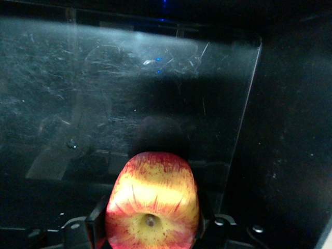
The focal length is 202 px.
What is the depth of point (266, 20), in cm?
12.6
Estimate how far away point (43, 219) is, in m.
0.21
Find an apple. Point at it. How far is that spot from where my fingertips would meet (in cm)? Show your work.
Where the fingertips would meet: pixel (154, 202), depth ≈ 16.4 cm
Apple: pixel (152, 205), depth ≈ 12.5 cm
Forward = object depth − fingertip depth = 12.5 − 16.4 = -3.9 cm
Right of the fingertips ≈ 0.1 cm
Down from the fingertips ≈ -1.3 cm
Straight-line distance = √(forward² + right² + down²) = √((-3.9)² + 0.1² + (-1.3)²) = 4.1 cm
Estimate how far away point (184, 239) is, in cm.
13.4
